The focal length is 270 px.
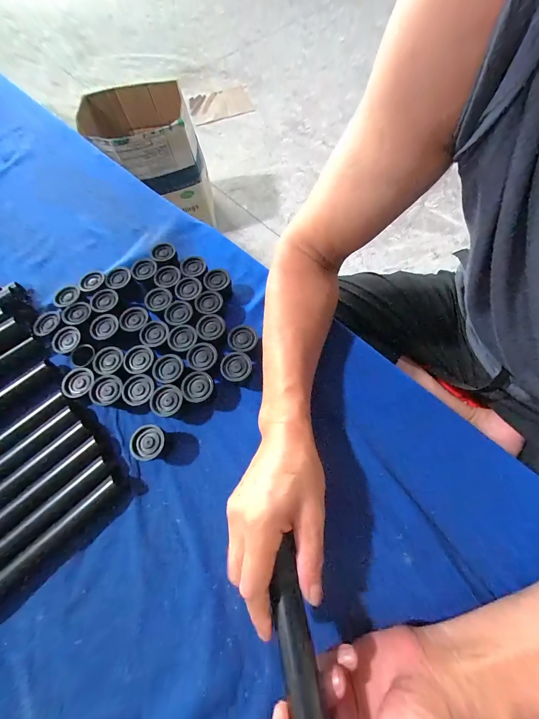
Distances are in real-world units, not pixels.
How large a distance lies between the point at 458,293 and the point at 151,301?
1.606ft

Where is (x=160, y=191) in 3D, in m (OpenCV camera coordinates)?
(-0.425, -0.656, 1.054)

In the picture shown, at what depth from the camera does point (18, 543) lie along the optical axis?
25.8cm

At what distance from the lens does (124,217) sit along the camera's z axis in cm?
44.8

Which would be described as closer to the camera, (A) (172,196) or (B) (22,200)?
(B) (22,200)

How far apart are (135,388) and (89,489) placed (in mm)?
110

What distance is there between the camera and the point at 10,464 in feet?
0.95

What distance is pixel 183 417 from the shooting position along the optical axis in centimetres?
31.9

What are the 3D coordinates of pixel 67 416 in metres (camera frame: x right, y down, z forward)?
(-0.229, 0.064, 0.305)

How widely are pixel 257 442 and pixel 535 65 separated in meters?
0.34

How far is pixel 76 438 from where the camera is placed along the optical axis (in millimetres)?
296

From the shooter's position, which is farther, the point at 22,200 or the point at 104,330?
the point at 22,200

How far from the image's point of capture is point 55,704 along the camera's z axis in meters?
0.23

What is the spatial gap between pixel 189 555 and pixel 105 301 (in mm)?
313

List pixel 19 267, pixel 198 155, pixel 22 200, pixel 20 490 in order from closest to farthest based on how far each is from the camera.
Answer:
pixel 20 490, pixel 19 267, pixel 22 200, pixel 198 155

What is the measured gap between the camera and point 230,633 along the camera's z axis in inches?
9.54

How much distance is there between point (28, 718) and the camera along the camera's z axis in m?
0.23

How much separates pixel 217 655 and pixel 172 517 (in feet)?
0.39

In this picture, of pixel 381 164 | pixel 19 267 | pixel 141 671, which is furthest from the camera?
pixel 19 267

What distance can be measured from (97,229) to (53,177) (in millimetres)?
154

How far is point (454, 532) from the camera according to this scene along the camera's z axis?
0.864 feet

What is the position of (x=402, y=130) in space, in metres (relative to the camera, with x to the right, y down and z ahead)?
(0.094, -0.162, 0.191)

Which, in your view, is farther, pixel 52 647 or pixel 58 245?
pixel 58 245
